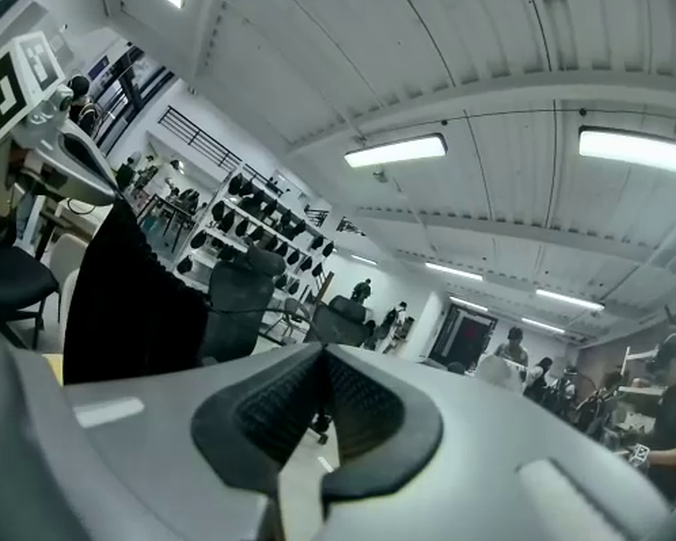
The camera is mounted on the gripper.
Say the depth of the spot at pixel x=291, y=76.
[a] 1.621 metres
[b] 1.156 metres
[a] 1.621 metres
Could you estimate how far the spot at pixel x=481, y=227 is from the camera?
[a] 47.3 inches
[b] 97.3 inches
[b] 97.3 inches
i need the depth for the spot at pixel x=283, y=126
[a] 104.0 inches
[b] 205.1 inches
[a] 104.0 inches
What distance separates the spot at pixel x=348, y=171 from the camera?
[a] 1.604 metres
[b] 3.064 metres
[b] 3.064 metres
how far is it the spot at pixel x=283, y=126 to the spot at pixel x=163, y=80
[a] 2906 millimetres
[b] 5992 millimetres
[b] 5992 millimetres
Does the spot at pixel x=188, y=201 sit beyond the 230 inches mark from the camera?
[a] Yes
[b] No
[b] No
